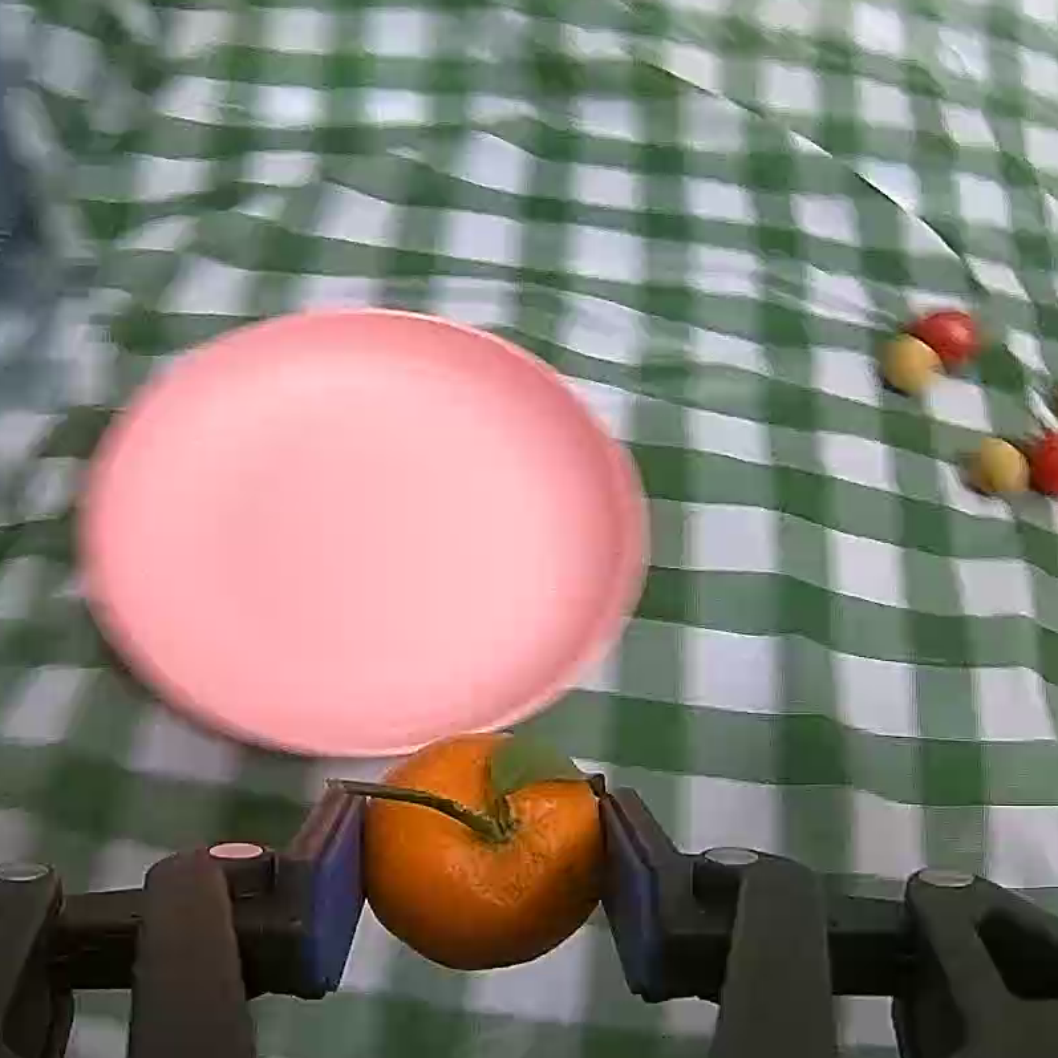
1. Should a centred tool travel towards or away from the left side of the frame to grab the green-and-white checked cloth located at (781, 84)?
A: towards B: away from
B
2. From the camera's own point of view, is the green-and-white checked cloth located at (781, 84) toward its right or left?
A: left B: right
B
